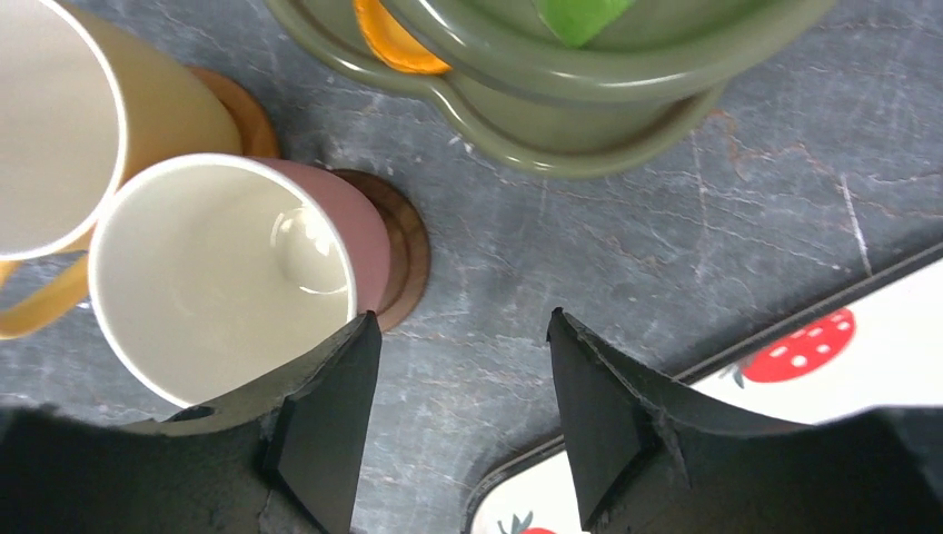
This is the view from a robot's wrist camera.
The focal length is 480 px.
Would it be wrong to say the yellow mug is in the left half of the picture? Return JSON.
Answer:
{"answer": "no"}
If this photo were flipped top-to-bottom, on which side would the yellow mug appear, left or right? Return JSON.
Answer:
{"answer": "left"}
